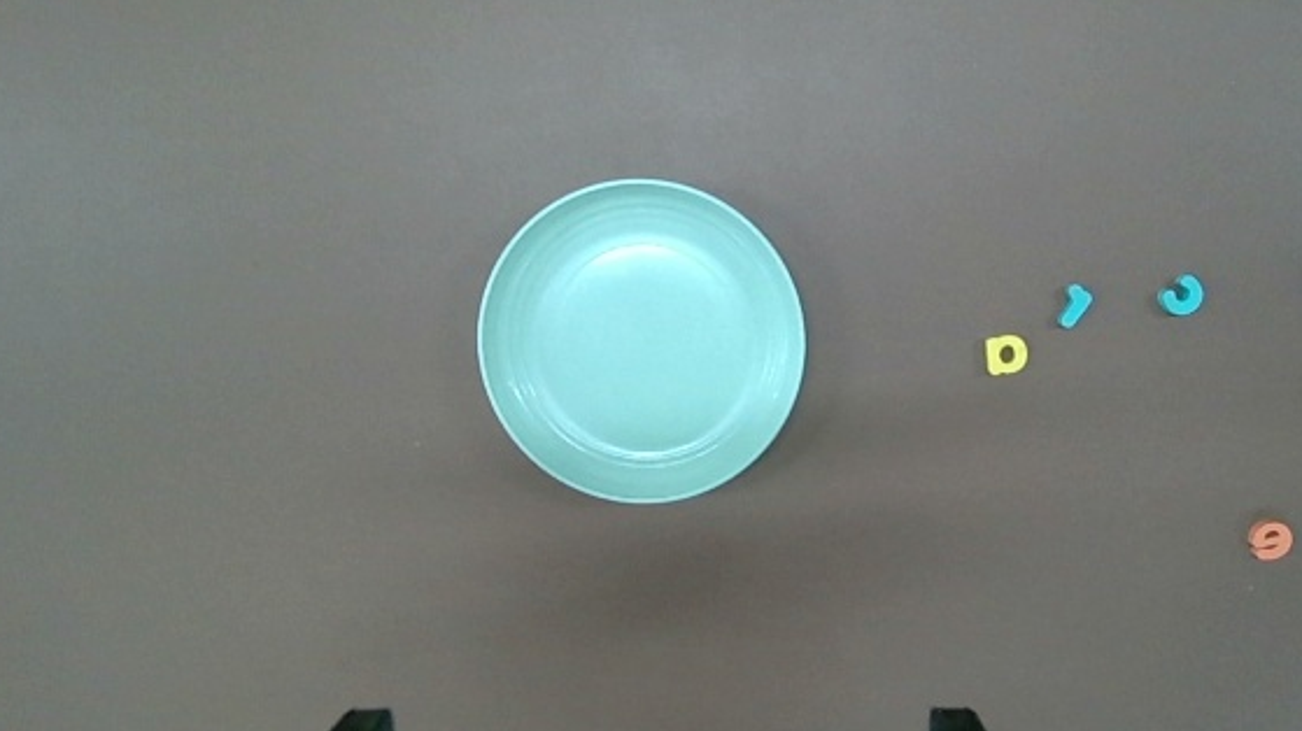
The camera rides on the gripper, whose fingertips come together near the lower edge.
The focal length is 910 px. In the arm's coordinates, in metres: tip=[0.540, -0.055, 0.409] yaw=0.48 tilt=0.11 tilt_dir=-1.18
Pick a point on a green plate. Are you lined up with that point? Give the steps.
Green plate: at (641, 341)
Where the gripper would land: (712, 358)
Gap right in the picture ≈ -0.044 m
Gap up in the picture ≈ 0.011 m
Picture right, in the arm's axes = (cos(yaw), sin(yaw)) = (cos(0.48), sin(0.48)) = (0.887, 0.462)
Picture up, in the arm's axes = (-sin(yaw), cos(yaw)) = (-0.462, 0.887)
Move = gap right * picture right + gap up * picture up = -0.044 * (0.887, 0.462) + 0.011 * (-0.462, 0.887) = (-0.044, -0.011) m
New position = tip + move = (0.540, -0.055) + (-0.044, -0.011) = (0.496, -0.066) m
Distance to move = sqrt((-0.044)^2 + (-0.011)^2) = 0.045 m
Lined up (within 0.02 m)? 0.045 >= 0.02, so no
